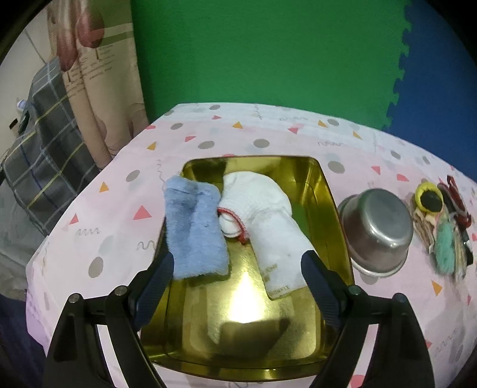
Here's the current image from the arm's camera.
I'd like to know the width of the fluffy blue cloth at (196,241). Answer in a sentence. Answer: I'd put it at 2.1 in.
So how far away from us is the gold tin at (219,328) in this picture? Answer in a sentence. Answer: The camera is 5.8 in from the gold tin at (219,328).
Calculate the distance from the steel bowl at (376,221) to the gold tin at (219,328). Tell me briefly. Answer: Roughly 7.9 in in a straight line.
